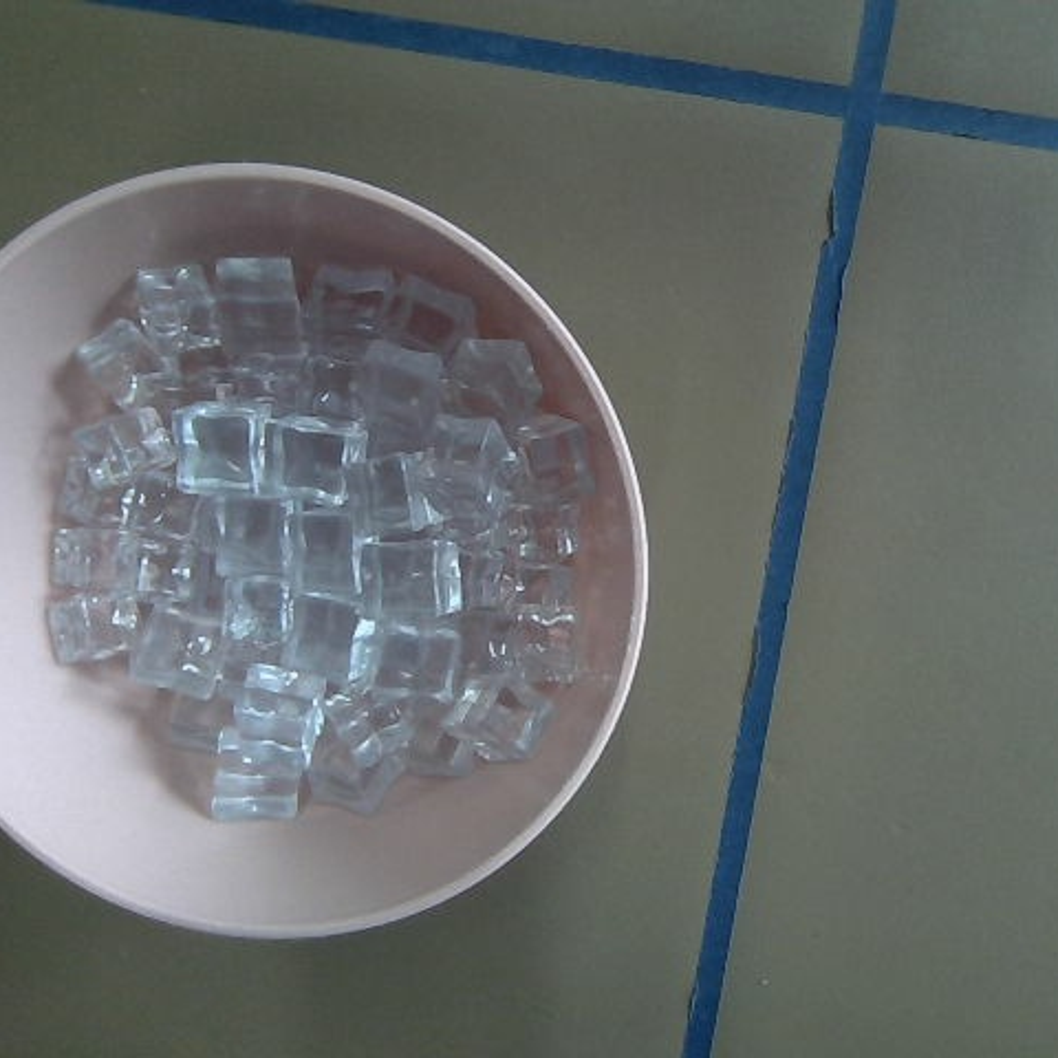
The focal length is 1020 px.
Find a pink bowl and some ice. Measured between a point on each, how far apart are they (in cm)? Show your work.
Pink bowl: pixel (71, 765), depth: about 29.9 cm
Ice: pixel (89, 622), depth: about 31.4 cm
Gap across the image: about 4.1 cm
Depth gap = 31.4 - 29.9 = 1.5 cm
Total distance = sqrt(gap across the image^2 + depth gap^2) = sqrt(4.1^2 + 1.5^2) = 4.4 cm
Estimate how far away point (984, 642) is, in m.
0.357
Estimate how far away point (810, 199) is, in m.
0.341
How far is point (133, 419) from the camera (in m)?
0.304
